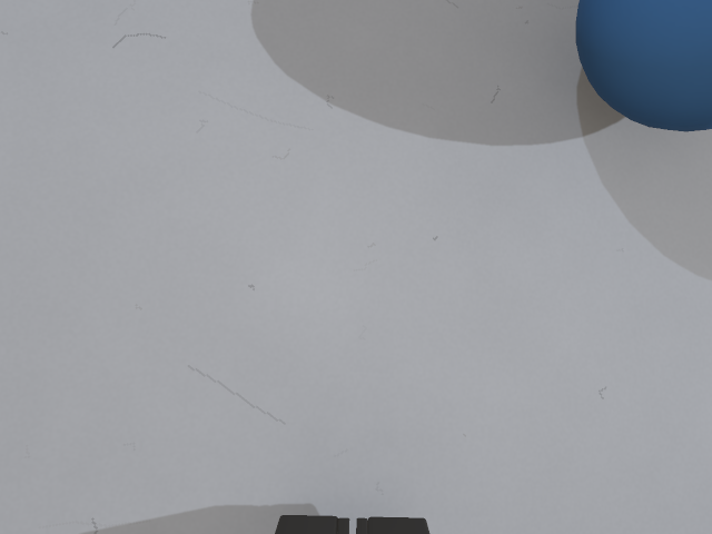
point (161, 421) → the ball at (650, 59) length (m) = 0.095
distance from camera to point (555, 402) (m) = 0.095
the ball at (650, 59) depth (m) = 0.080
